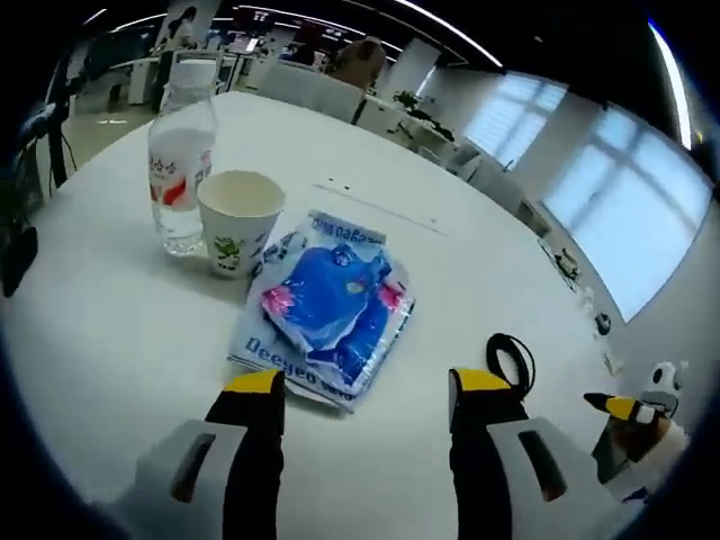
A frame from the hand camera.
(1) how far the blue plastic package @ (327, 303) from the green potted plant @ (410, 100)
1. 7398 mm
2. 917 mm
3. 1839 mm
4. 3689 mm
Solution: 4
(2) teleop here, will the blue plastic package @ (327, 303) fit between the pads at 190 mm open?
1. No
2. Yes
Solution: 2
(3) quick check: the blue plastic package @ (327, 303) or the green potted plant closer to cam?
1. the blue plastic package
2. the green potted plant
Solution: 1
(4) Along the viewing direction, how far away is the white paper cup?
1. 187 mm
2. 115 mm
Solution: 1
